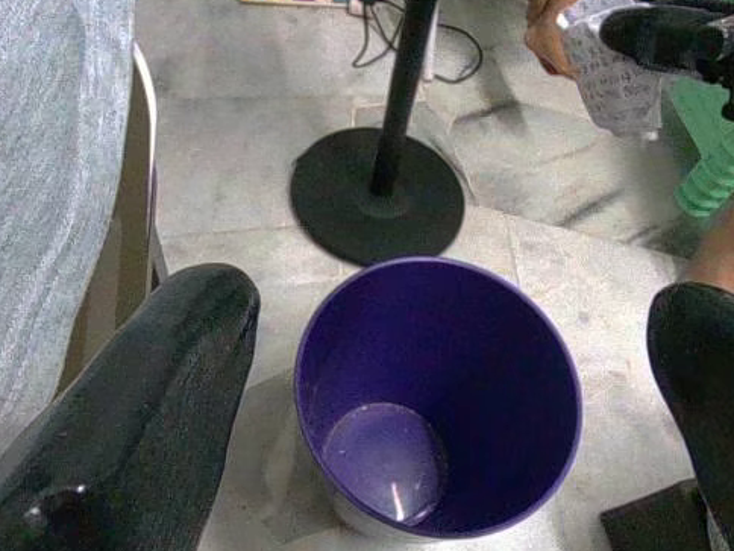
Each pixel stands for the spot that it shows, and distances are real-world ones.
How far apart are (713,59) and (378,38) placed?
105.3 centimetres

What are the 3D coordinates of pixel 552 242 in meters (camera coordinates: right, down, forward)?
(0.311, -0.056, 1.020)

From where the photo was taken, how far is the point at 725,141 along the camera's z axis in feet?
3.356

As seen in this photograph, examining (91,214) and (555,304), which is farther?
(555,304)

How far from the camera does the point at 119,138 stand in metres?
0.199

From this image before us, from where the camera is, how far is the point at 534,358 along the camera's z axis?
628mm

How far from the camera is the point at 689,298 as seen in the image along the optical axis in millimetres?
91

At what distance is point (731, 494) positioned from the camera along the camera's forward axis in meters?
0.076

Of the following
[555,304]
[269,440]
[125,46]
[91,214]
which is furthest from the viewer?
[555,304]

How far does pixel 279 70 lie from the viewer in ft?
3.629

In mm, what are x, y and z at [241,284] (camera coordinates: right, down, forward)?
(-19, 1, 97)

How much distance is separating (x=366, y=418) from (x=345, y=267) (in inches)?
9.07

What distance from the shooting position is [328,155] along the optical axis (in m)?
1.012

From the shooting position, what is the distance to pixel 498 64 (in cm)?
122.0

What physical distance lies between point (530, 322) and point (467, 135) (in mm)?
576

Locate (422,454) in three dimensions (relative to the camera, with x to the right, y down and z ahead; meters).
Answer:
(0.071, 0.230, 0.798)

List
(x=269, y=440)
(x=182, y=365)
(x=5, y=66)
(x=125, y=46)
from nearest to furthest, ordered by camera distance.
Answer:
(x=182, y=365) < (x=5, y=66) < (x=125, y=46) < (x=269, y=440)

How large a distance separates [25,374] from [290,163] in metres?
0.872

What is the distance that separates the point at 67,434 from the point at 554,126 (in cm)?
120.1

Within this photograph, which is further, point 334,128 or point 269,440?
point 334,128

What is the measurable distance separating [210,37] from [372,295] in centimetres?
70.8

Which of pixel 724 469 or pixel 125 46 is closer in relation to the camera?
pixel 724 469

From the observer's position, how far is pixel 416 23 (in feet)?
2.442
